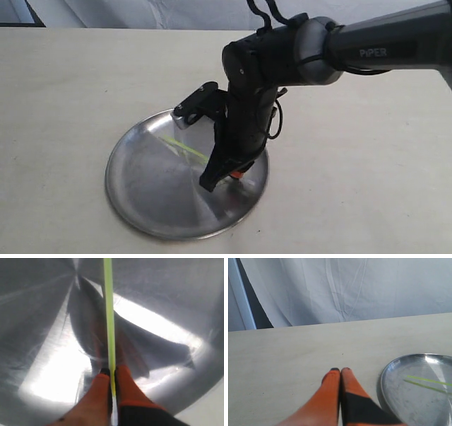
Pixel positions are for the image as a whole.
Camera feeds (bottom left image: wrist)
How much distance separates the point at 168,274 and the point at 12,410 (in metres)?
0.154

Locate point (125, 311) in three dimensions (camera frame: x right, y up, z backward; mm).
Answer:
(11, 17, -126)

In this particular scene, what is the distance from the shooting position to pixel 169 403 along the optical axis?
14.4 cm

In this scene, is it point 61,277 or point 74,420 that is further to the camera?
point 61,277

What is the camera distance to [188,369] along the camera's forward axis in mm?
138

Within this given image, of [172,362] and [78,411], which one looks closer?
[78,411]

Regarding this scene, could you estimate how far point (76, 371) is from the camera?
0.134 metres

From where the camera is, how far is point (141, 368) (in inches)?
5.41

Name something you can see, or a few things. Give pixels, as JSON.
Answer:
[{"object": "stick", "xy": [108, 310]}]

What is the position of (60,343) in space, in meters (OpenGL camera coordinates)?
(-0.038, -0.007, -0.129)

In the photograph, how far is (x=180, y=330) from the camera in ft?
0.425

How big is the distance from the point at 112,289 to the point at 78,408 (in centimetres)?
8.0

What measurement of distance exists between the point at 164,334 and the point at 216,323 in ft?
0.128

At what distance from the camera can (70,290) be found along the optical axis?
0.391 ft

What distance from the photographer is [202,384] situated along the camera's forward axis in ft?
0.458

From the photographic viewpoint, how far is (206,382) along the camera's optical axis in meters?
0.139

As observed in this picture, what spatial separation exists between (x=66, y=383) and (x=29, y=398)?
3.2 cm

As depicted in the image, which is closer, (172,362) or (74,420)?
(74,420)
